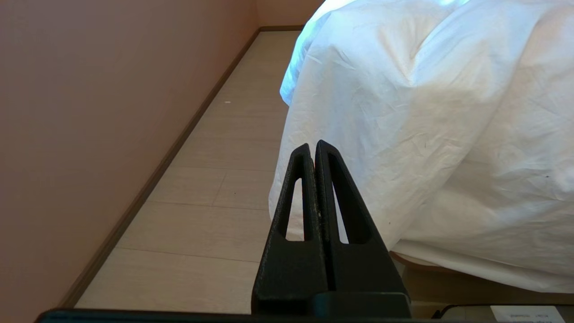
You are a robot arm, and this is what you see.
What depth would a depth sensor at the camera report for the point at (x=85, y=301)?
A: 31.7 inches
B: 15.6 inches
A
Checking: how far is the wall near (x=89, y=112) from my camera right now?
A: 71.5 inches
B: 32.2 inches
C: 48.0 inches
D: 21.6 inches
B
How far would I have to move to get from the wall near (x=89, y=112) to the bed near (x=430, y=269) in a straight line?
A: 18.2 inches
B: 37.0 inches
B
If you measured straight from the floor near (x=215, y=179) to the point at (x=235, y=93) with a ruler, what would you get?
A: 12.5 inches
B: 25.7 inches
B
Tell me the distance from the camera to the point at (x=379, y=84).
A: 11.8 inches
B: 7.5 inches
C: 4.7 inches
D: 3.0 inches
A
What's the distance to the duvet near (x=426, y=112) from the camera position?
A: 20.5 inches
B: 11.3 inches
B
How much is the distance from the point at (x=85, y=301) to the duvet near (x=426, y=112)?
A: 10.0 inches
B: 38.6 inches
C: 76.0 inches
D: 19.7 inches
B
